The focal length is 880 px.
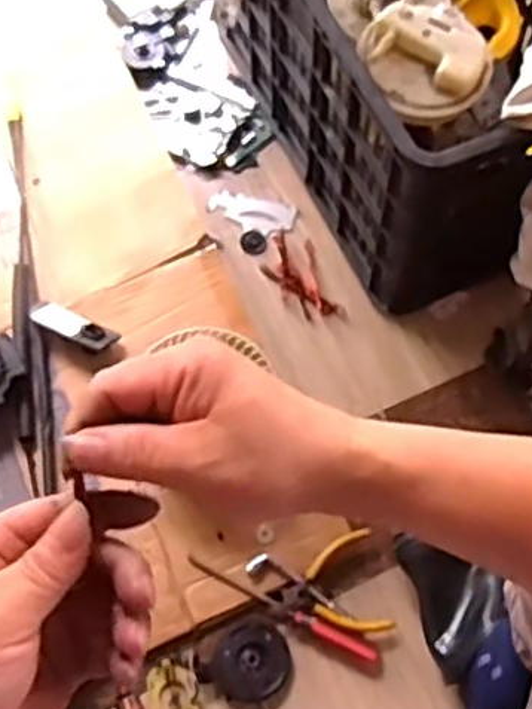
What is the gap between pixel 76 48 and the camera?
3.645ft

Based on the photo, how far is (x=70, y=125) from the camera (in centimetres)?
104.9

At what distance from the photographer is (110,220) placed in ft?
3.224

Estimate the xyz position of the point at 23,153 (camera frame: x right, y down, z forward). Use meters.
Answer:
(-0.281, -0.233, 1.046)

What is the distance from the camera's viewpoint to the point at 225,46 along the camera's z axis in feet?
3.678

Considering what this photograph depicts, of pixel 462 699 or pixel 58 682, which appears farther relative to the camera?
pixel 462 699

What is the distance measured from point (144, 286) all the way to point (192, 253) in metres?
0.064

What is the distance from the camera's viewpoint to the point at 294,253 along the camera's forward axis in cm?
100.1

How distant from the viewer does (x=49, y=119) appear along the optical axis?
1.059 m

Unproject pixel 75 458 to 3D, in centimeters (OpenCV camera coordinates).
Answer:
(-7.8, 4.3, 36.5)

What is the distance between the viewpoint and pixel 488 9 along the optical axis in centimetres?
105.4

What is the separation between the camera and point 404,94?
780 mm

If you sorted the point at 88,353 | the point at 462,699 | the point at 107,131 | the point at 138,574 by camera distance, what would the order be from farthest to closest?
1. the point at 107,131
2. the point at 88,353
3. the point at 462,699
4. the point at 138,574

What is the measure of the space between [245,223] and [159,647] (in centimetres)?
47.3

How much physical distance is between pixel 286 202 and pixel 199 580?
0.447 meters

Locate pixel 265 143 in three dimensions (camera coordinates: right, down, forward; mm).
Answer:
(0, -255, 1071)

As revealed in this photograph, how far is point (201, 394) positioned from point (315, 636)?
0.511 metres

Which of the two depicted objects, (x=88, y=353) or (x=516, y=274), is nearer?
(x=516, y=274)

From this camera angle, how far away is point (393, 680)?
31.57 inches

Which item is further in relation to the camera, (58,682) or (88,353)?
(88,353)

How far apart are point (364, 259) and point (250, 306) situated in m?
0.137

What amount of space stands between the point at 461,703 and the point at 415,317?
0.402 meters

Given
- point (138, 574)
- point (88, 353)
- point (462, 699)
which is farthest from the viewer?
point (88, 353)
